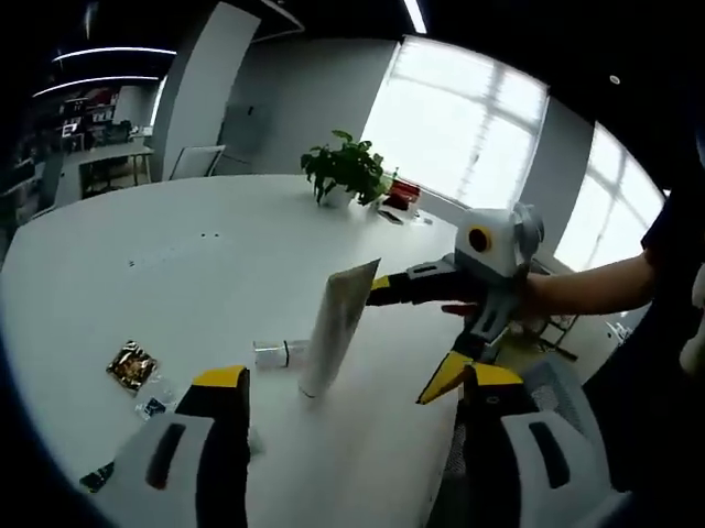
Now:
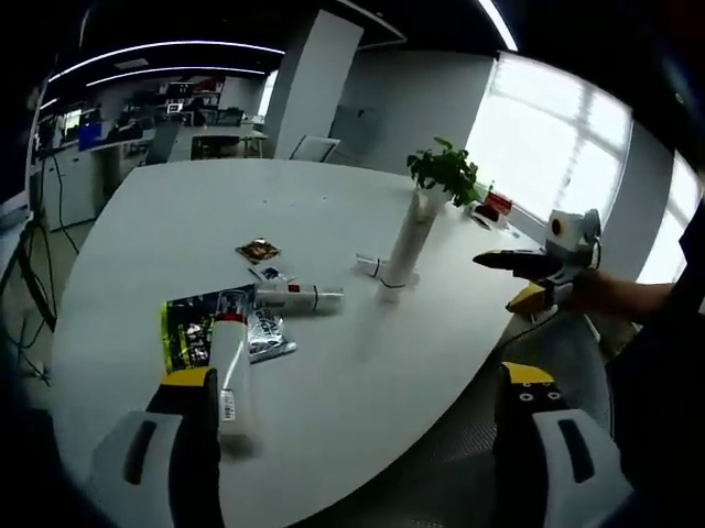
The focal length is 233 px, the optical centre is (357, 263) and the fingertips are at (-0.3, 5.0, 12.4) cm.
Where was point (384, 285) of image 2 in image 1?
[306, 395]
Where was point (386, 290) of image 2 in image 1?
[309, 399]
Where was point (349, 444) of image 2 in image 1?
out of view
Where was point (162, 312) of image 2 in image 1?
out of view
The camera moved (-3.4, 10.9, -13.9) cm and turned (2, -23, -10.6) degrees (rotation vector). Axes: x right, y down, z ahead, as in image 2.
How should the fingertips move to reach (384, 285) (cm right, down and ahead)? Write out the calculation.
Match in image 1: (306, 395)
Lens distortion: too large to triangulate
Depth ≈ 35.9 cm
Right of the camera = (x − centre x) × depth ÷ focal length = (384 − 357) × 35.9 ÷ 233 = 4.2 cm
Down from the camera = (y − centre y) × depth ÷ focal length = (285 − 263) × 35.9 ÷ 233 = 3.4 cm
From the fingertips = (right, down, depth) − fingertips = (4.2, 3.4, 35.9) − (-0.3, 5.0, 12.4) = (4.5, -1.6, 23.5) cm
Is that point where the fingertips would close? no
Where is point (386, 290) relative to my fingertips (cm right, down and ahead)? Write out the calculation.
Match in image 1: (309, 399)
Lens distortion: too large to triangulate
Depth ≈ 36.4 cm
Right of the camera ≈ 4.4 cm
Down from the camera ≈ 4.4 cm
From the fingertips = (right, down, depth) − fingertips = (4.4, 4.4, 36.4) − (-0.3, 5.0, 12.4) = (4.7, -0.6, 24.0) cm
Is that point where the fingertips would close? no
